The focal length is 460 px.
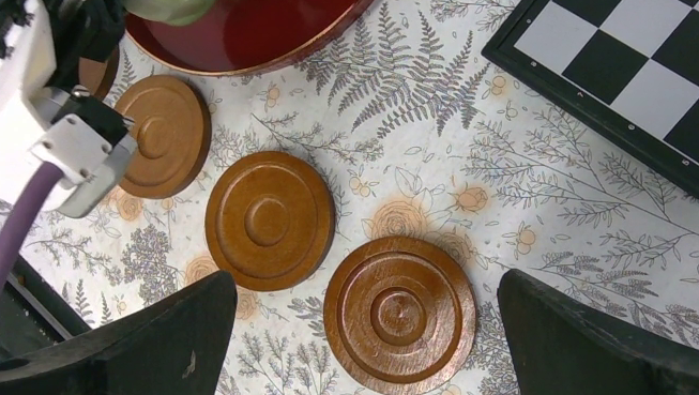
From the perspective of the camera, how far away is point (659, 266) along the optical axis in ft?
0.89

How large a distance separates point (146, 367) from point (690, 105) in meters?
0.30

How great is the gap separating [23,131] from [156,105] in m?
0.26

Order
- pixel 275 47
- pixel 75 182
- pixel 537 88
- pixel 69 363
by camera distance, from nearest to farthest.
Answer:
1. pixel 69 363
2. pixel 75 182
3. pixel 537 88
4. pixel 275 47

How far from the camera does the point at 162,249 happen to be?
409 mm

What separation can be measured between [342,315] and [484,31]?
22.6cm

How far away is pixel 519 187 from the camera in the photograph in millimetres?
307

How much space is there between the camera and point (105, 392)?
0.251 feet

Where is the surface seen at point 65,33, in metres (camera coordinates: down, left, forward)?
(-0.069, 0.119, 0.202)

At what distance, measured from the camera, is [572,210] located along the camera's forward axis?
0.29 m

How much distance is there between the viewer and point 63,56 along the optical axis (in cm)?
20.4

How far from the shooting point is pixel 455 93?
331 mm

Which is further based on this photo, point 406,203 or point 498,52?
point 406,203

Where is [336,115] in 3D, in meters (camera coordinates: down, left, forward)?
(-0.063, 0.009, 0.363)

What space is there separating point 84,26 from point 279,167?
7.07 inches

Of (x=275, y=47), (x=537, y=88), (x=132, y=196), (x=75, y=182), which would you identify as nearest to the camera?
(x=75, y=182)

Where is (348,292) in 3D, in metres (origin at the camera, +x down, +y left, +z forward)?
(0.069, 0.000, 0.330)

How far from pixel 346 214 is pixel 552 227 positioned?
5.73 inches

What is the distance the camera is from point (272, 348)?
0.36 metres

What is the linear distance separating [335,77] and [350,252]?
137 millimetres

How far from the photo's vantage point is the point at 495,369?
29.7 centimetres

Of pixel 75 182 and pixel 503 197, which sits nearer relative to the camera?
pixel 75 182

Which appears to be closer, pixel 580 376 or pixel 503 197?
pixel 580 376
